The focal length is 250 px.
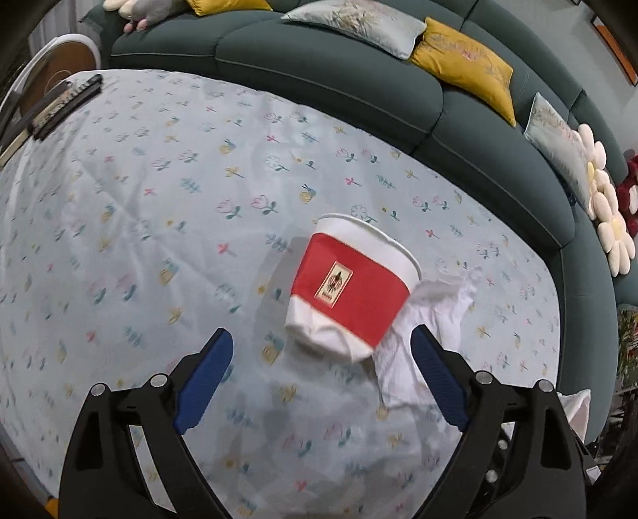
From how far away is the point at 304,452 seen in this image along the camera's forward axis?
13.6cm

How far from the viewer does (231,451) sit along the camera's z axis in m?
0.12

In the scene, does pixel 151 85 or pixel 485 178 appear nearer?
pixel 151 85

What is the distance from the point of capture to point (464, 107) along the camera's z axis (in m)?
0.54

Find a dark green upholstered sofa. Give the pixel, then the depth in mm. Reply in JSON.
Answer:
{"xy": [339, 80], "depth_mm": 523}

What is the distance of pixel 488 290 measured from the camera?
228mm

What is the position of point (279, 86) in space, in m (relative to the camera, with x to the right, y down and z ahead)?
(-0.116, -0.499, 0.575)

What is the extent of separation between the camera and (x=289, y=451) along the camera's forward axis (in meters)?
0.13

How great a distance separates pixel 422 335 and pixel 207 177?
0.21m

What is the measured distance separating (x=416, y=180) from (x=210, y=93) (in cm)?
29.0

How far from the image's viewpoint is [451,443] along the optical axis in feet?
0.51

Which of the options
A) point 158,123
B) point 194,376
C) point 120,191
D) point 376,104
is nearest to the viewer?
point 194,376

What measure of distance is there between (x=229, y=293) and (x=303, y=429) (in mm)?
112

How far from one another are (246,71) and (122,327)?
2.424 ft

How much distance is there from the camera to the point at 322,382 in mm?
160

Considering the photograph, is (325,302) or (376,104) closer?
(325,302)

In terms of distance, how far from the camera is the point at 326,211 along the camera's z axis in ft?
0.71

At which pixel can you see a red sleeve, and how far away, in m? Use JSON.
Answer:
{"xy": [351, 288], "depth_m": 0.156}

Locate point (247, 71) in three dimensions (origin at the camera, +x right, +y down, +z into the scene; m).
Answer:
(-0.213, -0.555, 0.548)
